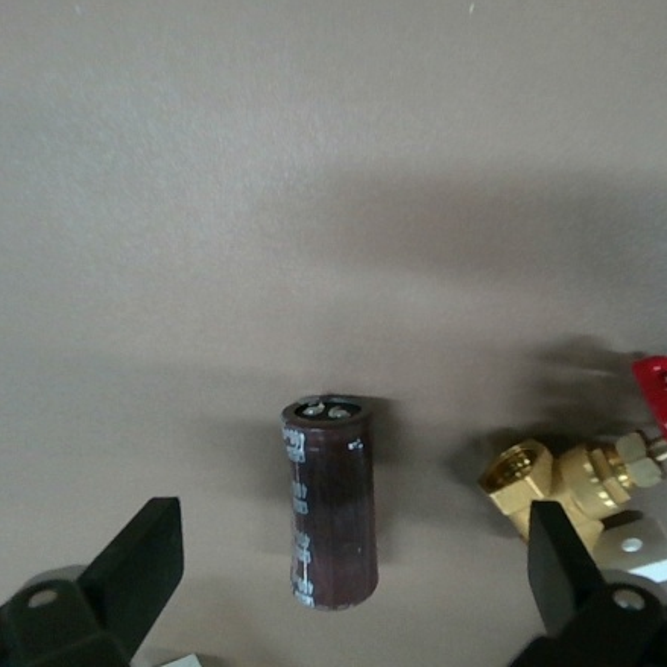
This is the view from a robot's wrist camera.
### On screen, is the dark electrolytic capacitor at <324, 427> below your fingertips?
no

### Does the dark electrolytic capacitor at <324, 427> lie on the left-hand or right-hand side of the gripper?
left

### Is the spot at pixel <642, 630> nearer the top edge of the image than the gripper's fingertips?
no

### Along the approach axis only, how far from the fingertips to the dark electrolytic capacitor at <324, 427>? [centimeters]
around 1.5 centimeters

